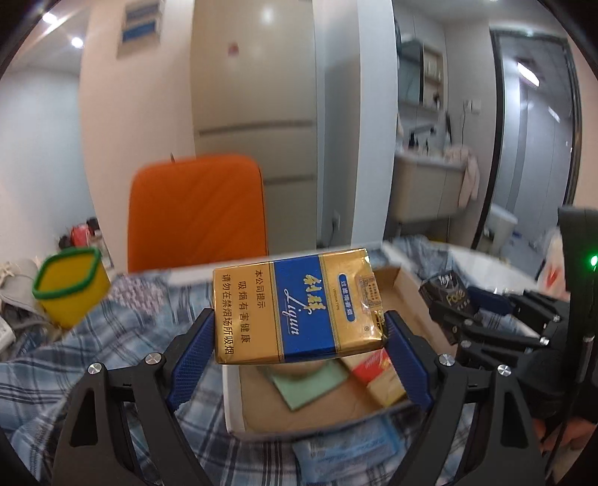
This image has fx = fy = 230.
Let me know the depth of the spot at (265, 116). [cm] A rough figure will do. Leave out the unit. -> 81
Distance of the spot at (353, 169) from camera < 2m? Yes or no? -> Yes
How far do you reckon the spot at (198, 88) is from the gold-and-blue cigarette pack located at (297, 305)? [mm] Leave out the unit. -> 942
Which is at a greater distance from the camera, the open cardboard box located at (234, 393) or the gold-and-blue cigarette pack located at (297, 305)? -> open cardboard box
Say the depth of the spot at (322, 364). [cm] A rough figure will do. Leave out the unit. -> 21
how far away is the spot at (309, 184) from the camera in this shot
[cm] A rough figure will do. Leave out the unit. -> 101
